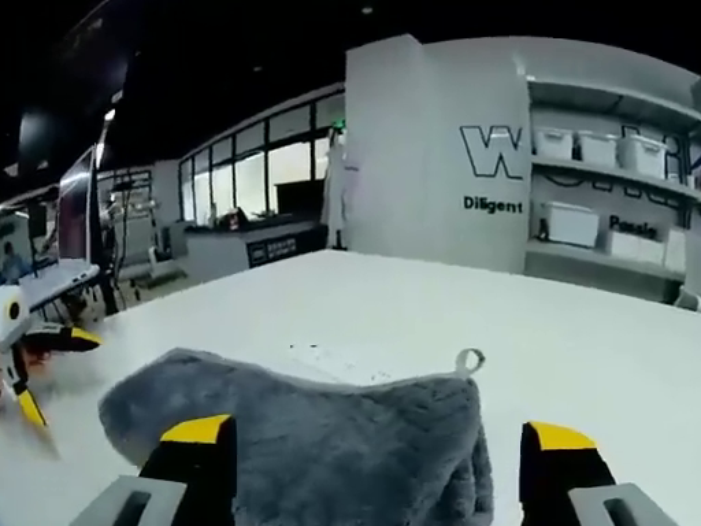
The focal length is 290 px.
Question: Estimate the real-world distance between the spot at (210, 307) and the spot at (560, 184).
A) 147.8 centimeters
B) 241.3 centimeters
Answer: B)

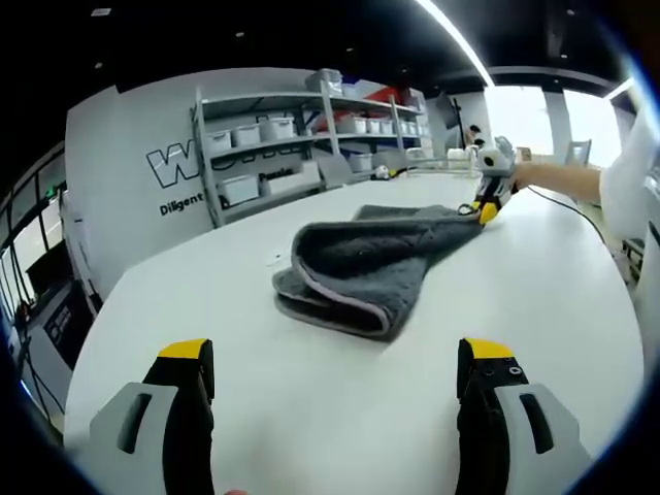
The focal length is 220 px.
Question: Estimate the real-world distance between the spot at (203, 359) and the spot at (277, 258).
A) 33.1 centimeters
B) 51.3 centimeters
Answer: A)

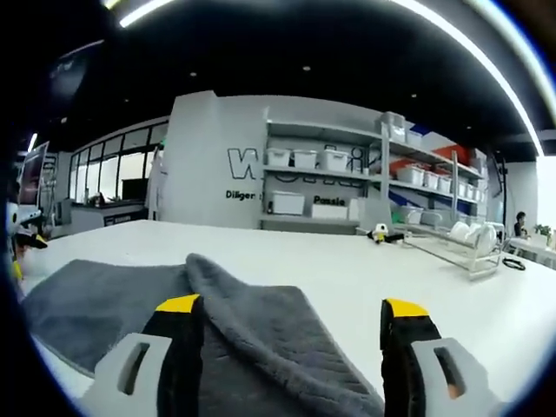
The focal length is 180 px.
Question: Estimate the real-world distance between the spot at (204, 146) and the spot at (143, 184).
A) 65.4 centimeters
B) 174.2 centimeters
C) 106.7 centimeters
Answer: B)

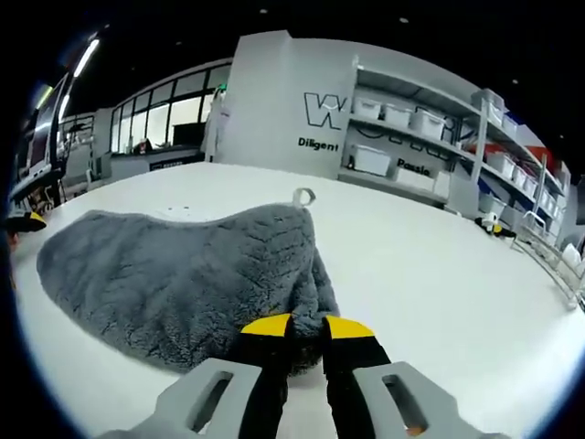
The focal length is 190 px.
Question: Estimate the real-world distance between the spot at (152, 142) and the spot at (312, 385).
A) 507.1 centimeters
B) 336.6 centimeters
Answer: A)

